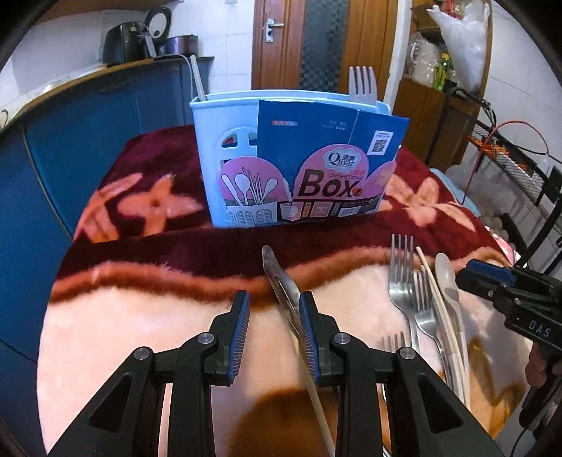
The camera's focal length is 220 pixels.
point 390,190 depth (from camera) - 276 mm
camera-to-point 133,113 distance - 563 mm
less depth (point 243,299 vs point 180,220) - Point 243,299
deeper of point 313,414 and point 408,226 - Point 408,226
